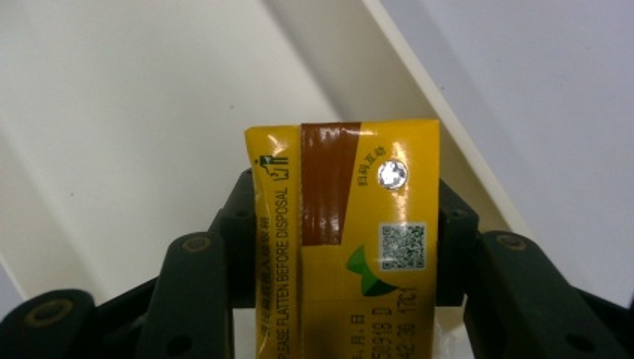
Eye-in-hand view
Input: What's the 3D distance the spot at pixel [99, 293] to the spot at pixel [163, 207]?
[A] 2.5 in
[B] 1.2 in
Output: A
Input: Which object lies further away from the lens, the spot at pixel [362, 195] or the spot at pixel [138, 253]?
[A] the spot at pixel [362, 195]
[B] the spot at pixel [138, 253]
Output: B
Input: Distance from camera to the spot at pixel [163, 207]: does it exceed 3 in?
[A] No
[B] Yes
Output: B
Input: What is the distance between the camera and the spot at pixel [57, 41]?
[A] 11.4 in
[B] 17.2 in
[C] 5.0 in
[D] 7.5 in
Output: D
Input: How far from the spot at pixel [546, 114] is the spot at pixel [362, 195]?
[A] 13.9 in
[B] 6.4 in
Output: B
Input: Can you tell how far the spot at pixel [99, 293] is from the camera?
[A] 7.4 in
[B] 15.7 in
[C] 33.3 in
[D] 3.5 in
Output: A
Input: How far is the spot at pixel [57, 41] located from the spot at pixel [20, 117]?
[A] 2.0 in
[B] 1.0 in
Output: A
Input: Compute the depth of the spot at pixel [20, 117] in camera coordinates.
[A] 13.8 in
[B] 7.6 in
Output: B
